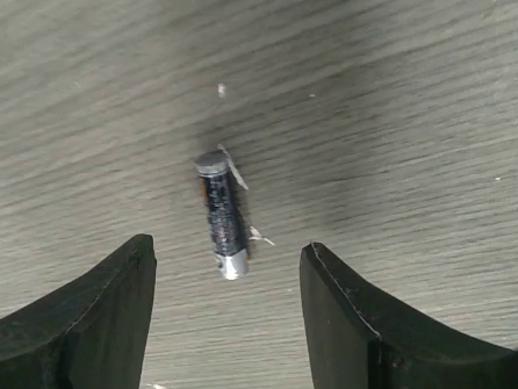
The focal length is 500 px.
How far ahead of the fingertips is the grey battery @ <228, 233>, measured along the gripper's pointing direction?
roughly 1.0 centimetres
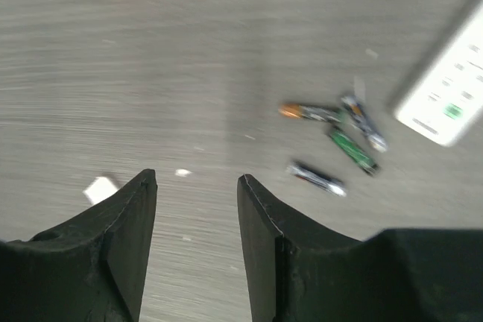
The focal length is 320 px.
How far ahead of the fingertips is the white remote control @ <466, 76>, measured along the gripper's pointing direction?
roughly 6.9 centimetres
